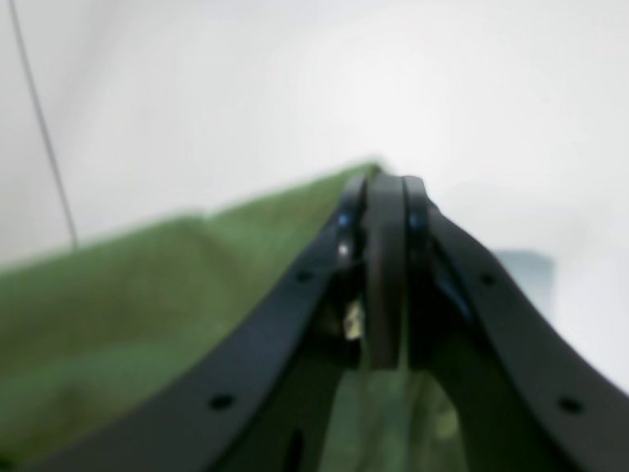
Query: In this picture, how far from the camera is the spot at pixel x=255, y=162?
Result: About 14.0 centimetres.
Query: In this picture, how far from the camera is the spot at pixel x=147, y=78?
Result: About 14.6 centimetres.
Query: In this picture, how far from the camera is the spot at pixel x=107, y=360?
Result: About 15.2 centimetres.
Query: In this picture, how far from the camera is the spot at pixel x=486, y=190?
Result: About 12.5 centimetres.
Query: In this picture, how far from the camera is the spot at pixel x=461, y=303?
Result: About 7.6 centimetres.
Query: In this picture, how far from the camera is the spot at pixel x=604, y=350?
Result: About 12.0 centimetres.
Query: Work out how far the spot at pixel x=238, y=26 is from the camera's viewpoint.
Result: 13.8 centimetres or so.
Query: need distance the spot at pixel x=604, y=350 to the spot at pixel x=147, y=78
Result: Just about 16.0 centimetres.
